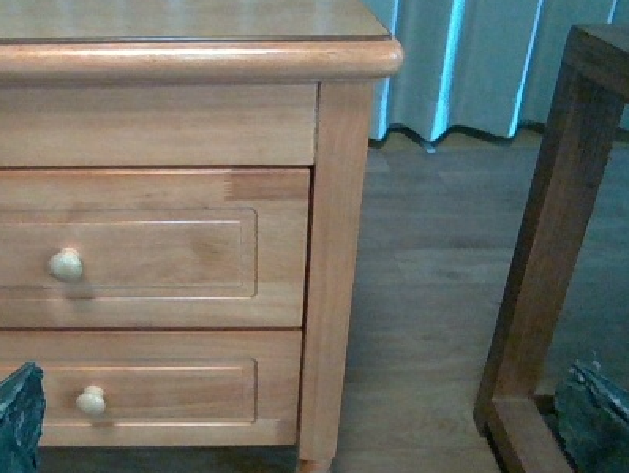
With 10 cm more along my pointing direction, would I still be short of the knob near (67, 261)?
Yes.
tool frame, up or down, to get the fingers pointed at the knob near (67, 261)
Down.
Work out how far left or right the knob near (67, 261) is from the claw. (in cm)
13.8 cm to the left.
